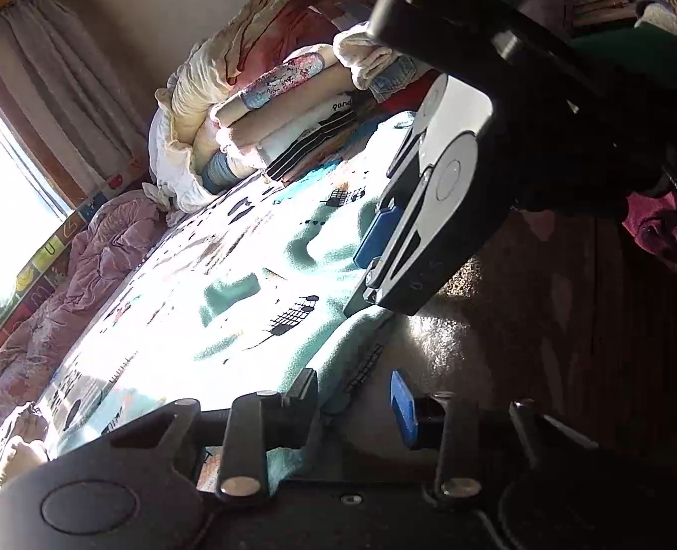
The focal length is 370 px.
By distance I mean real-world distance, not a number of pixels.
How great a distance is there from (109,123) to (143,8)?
0.69m

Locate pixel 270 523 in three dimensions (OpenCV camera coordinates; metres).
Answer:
(-0.011, 0.040, 0.050)

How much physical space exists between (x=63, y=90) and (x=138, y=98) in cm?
46.4

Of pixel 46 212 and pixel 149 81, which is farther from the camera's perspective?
pixel 149 81

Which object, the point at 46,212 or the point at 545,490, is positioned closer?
the point at 545,490

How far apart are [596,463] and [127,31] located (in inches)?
98.74

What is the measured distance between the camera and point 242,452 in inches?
2.70

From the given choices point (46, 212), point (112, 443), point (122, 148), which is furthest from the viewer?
point (122, 148)

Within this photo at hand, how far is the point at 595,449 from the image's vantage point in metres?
0.06

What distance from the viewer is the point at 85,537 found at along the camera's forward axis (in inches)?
1.47

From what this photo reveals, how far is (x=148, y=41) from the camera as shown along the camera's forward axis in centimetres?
162.4

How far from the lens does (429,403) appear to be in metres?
0.10

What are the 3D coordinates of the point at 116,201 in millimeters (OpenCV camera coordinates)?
(-1034, -349, 1495)

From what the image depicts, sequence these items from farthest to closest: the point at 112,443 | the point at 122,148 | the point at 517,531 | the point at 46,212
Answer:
the point at 122,148
the point at 46,212
the point at 112,443
the point at 517,531

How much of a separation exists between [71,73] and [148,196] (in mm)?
968

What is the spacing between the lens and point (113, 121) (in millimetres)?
1614

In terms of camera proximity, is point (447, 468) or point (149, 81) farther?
point (149, 81)

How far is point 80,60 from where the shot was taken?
1.42 meters

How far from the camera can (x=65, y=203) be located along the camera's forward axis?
153.0 cm

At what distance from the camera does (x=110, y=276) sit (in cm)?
134.9

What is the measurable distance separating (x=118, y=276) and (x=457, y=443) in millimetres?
1586

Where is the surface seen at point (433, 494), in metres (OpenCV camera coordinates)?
(0.017, 0.039, 0.057)

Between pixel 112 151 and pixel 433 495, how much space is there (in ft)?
6.93
